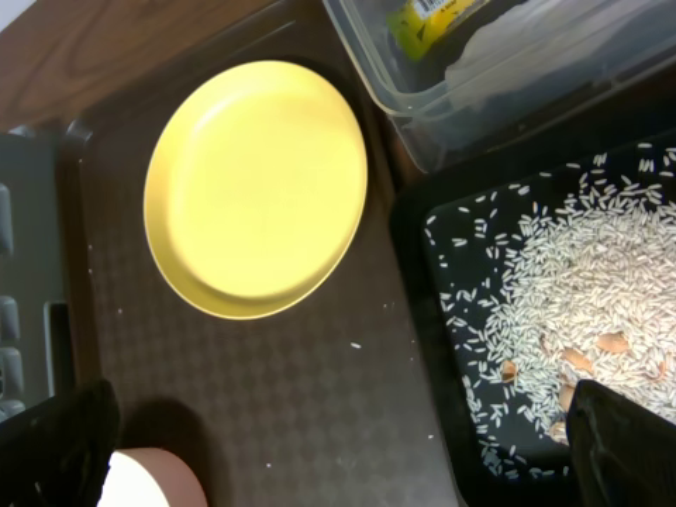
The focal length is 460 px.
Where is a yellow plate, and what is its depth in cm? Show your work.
Location: (254, 190)
Edge pixels: (196, 307), (313, 72)
Apparent size = √((313 − 196)² + (307 − 72)²) = 263 px
Physical size ≈ 18.6 cm
Depth = focal length × physical size ÷ apparent size = 460 × 18.6 ÷ 263 = 32.5 cm
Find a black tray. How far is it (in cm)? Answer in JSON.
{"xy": [580, 140], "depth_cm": 25.5}
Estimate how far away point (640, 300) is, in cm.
23.6
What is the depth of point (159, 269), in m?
0.369
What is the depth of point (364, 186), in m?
0.294
